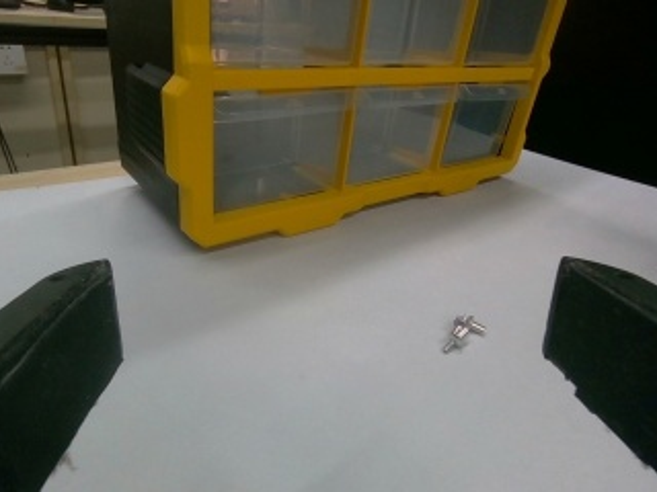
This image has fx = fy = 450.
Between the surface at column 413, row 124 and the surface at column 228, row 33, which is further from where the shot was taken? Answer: the surface at column 413, row 124
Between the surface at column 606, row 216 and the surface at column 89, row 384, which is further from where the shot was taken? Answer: the surface at column 606, row 216
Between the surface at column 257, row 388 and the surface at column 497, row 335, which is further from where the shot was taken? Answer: the surface at column 497, row 335
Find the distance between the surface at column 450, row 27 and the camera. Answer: 38.0 centimeters
